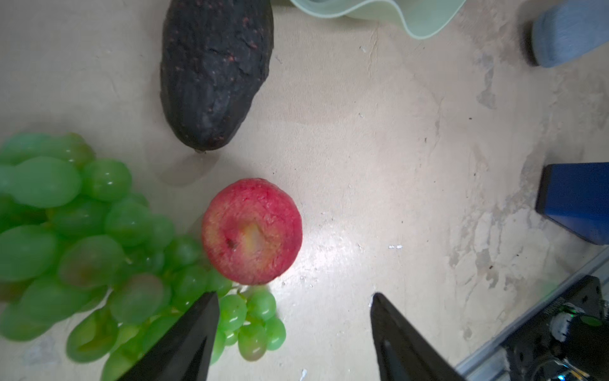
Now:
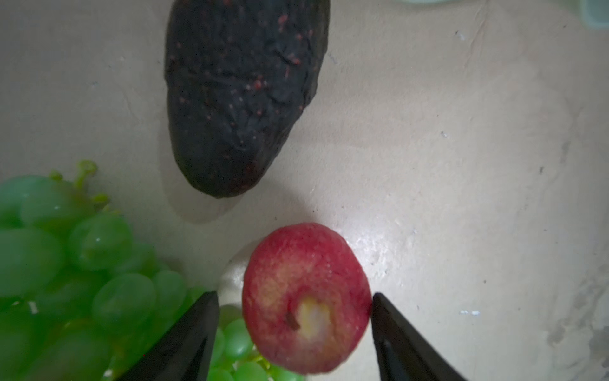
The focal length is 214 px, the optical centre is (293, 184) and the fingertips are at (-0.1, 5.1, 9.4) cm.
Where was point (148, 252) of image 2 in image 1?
[141, 197]
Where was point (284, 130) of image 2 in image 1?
[248, 96]
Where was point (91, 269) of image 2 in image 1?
[99, 198]
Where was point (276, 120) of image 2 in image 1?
[243, 86]
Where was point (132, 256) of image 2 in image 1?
[131, 197]
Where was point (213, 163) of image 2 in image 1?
[200, 115]
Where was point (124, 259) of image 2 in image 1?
[125, 197]
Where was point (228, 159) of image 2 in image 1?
[211, 112]
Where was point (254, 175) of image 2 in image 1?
[228, 130]
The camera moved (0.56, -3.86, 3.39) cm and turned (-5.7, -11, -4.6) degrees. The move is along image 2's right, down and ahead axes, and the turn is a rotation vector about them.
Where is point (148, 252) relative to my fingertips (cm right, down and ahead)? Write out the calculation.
Same point in image 1: (141, 197)
Lens distortion: small
With the camera's turn undone = (141, 197) rotated by (5.7, 11, 4.6) degrees = (196, 166)
Disparity in y = 166 − 252 = -86 px
Pixels from centre = 166 − 184 = -18 px
Depth = (focal length × move down − pixels from centre × move ahead) / disparity = (214 × (-3.86) − (-18) × 3.39) / (-86) = (-826.04 − (-61.02)) / (-86) = -765.02 / (-86) = 8.9 cm
Right of the camera = (x − centre x) × depth / focal length = (148 − 293) × 8.9 / 214 = -6.0 cm
Down from the camera = (y − centre y) × depth / focal length = (252 − 184) × 8.9 / 214 = 2.8 cm
Offset = (right, down, depth) − fingertips = (-6.0, 2.8, 8.9) − (-0.1, 5.1, 9.4) = (-5.9, -2.3, -0.5) cm
Between the fingers? no
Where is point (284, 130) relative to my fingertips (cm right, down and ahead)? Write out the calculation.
Same point in image 1: (248, 96)
Lens distortion: small, but non-square pixels can throw off triangulation
Depth ≈ 8.0 cm
Right of the camera = (x − centre x) × depth / focal length = (284 − 293) × 8.0 / 214 = -0.3 cm
Down from the camera = (y − centre y) × depth / focal length = (130 − 184) × 8.0 / 214 = -2.0 cm
Offset = (right, down, depth) − fingertips = (-0.3, -2.0, 8.0) − (-0.1, 5.1, 9.4) = (-0.2, -7.1, -1.4) cm
Between the fingers? no
